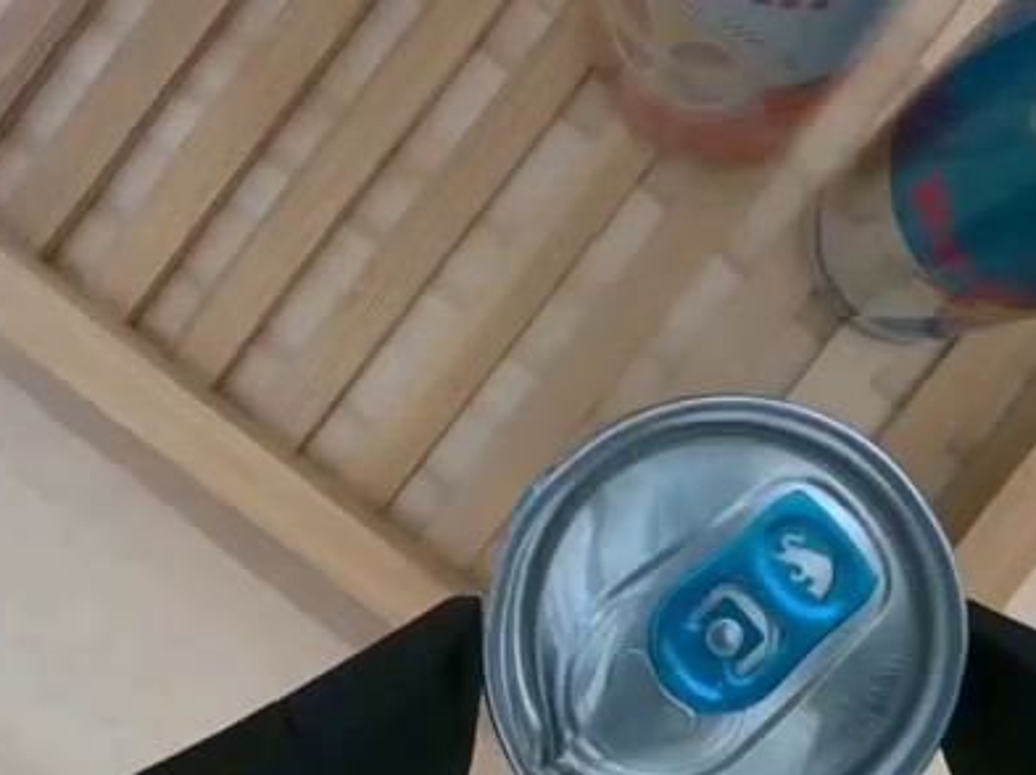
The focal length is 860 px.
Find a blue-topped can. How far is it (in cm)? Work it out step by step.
Position in the image: (728, 604)
Edge pixels: (489, 633), (963, 633)
Apparent size = 963 - 489 = 474 px
Real size ≈ 5.1 cm
Distance = focal length · real size / apparent size = 860 · 5.1 / 474 = 9.3 cm
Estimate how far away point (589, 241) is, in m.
0.224
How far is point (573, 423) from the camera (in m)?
0.226
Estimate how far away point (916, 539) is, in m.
0.093
